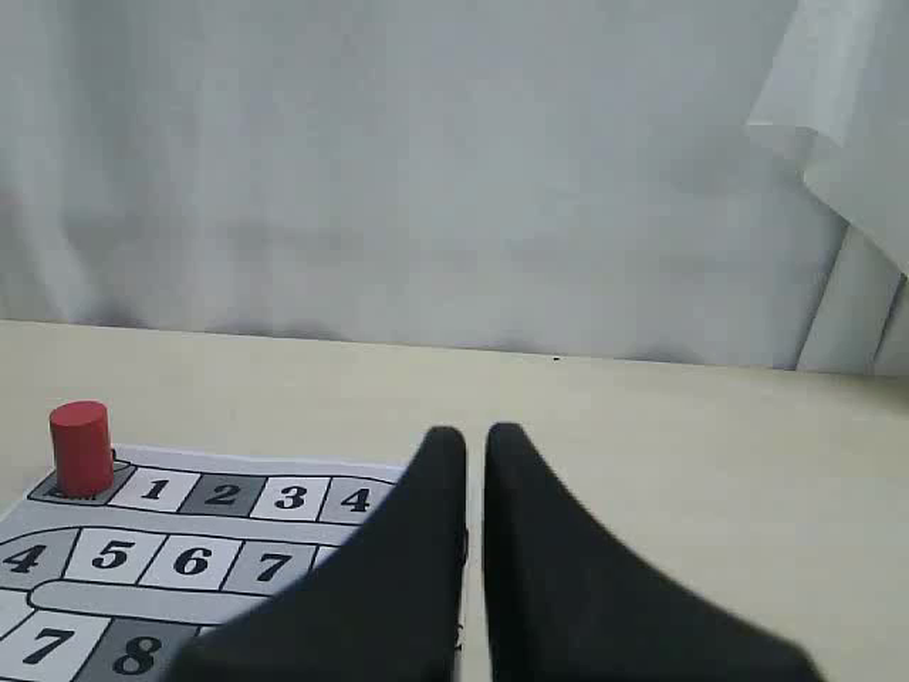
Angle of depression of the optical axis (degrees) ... 23 degrees
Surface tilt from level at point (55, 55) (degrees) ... 87 degrees
